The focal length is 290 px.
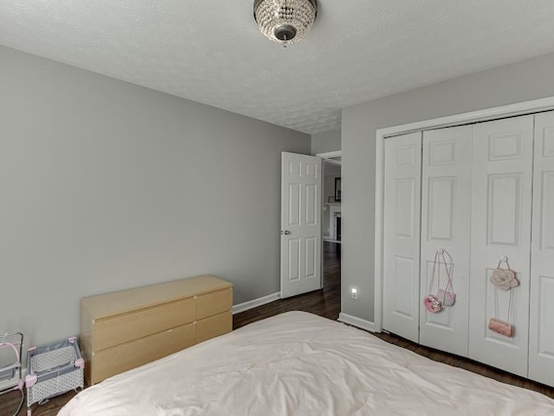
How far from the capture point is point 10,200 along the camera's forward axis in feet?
6.64

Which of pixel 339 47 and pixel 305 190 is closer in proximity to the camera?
pixel 339 47

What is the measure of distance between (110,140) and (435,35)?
8.70 ft

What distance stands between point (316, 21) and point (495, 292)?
8.18 ft

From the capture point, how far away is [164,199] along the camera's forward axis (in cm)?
286

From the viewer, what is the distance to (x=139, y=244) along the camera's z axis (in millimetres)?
2690

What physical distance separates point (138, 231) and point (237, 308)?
1.58 metres

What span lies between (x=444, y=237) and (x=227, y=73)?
2.43 metres

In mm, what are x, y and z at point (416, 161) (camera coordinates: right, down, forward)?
(1352, -455, 2820)

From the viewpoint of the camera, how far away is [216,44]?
1969 millimetres

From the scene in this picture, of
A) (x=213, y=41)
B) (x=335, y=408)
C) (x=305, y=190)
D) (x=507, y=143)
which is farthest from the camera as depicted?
(x=305, y=190)

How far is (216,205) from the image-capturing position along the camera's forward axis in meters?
3.31

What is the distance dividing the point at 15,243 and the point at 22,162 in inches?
23.7

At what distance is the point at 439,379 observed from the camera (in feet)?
4.18

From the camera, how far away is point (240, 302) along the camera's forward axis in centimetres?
360

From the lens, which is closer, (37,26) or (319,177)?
(37,26)

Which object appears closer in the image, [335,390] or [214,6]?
[335,390]

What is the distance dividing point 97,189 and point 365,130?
2718 mm

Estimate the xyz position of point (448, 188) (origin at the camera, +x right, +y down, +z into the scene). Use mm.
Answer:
(1551, -176, 2636)

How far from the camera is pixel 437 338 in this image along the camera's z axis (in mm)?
2703

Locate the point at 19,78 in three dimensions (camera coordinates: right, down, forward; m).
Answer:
(-1.91, -0.96, 2.06)

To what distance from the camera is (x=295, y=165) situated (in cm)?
406

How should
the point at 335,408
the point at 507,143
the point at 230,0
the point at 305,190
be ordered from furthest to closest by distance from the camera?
1. the point at 305,190
2. the point at 507,143
3. the point at 230,0
4. the point at 335,408
